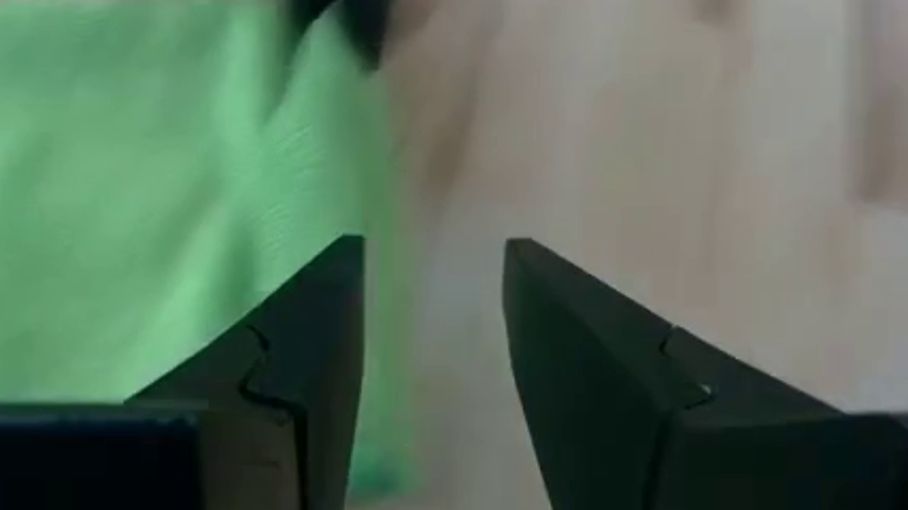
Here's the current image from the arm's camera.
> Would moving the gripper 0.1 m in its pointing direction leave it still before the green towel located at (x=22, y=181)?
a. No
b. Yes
a.
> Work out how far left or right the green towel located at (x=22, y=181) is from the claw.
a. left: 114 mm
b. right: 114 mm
a.
